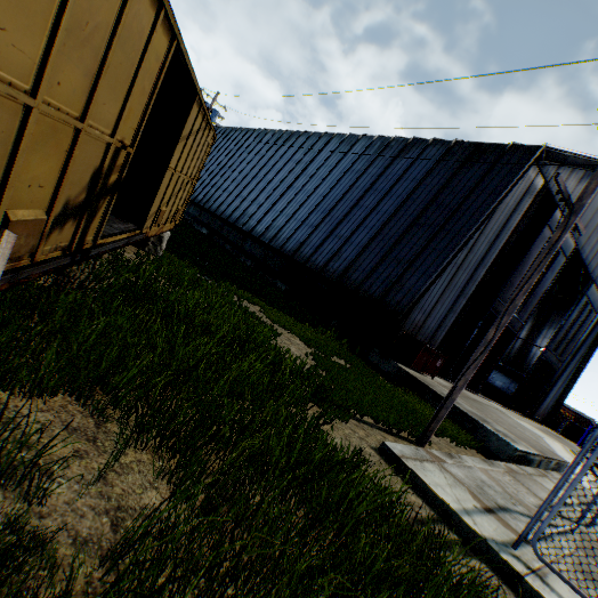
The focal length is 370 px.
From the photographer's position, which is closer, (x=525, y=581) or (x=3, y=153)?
(x=3, y=153)

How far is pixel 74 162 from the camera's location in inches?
148

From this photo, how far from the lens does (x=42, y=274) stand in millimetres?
4135

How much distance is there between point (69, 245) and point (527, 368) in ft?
131

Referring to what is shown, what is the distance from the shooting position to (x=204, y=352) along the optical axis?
4892mm

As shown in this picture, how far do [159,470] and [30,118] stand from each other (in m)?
2.89

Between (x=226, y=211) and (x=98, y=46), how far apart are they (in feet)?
91.2

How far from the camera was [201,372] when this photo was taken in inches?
172

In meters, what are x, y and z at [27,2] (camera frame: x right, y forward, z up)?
(-1.72, 2.28, 1.88)

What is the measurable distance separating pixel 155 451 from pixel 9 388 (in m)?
1.27

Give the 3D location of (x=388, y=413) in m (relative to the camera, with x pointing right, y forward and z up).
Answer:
(1.93, 7.96, -2.48)

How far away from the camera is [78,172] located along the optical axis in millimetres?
3932

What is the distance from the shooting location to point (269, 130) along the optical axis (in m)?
34.4

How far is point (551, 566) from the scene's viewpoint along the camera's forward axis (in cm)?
475

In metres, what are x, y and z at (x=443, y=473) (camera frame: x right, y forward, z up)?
(2.53, 6.48, -3.06)

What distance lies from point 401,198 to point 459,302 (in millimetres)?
6081

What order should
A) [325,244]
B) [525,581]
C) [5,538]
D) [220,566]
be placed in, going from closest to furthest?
1. [5,538]
2. [220,566]
3. [525,581]
4. [325,244]

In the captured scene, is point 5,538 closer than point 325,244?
Yes

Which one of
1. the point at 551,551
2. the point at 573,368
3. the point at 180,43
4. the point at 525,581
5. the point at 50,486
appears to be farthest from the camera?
the point at 573,368

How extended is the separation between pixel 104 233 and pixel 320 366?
6.00 m

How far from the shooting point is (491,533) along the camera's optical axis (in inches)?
203

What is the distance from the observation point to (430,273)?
51.1 feet

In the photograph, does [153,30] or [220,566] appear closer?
[220,566]
